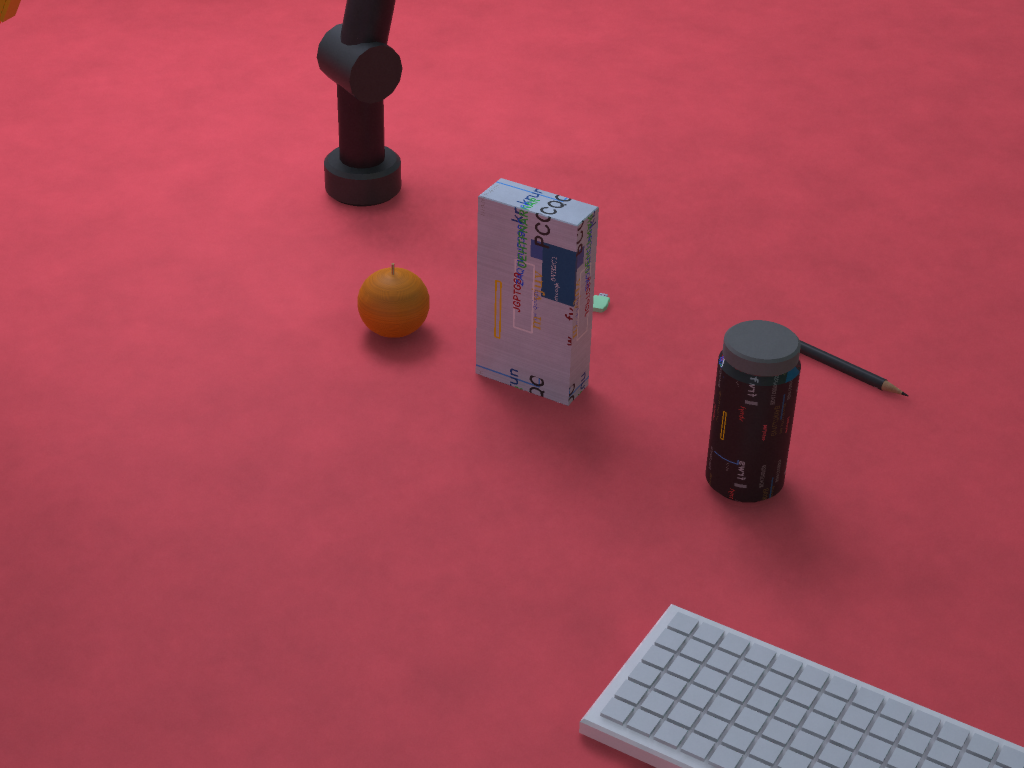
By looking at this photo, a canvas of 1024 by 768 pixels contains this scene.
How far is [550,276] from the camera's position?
4.339 ft

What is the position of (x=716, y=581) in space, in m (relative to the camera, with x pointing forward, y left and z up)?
(1.212, -0.146, -0.141)

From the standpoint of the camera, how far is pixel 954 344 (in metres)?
1.470

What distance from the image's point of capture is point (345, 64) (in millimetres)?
1561

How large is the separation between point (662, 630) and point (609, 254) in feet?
1.701

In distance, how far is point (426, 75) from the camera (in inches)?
74.38

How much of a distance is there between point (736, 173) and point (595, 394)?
16.55 inches

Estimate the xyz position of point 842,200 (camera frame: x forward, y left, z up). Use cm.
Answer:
(167.6, -32.6, 18.1)

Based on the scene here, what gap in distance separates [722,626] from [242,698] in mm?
324

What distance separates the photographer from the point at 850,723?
3.539 ft

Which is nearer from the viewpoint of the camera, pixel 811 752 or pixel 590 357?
pixel 811 752

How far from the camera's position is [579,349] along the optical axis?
1365 mm

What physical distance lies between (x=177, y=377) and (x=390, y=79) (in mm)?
371

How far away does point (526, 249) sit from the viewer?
52.02 inches

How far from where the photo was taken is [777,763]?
1054mm

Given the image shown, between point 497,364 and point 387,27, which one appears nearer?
point 497,364

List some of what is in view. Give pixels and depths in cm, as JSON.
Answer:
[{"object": "plug", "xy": [600, 302], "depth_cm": 150.1}, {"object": "jar", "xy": [753, 410], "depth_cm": 122.9}]

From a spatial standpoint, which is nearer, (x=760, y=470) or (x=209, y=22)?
(x=760, y=470)
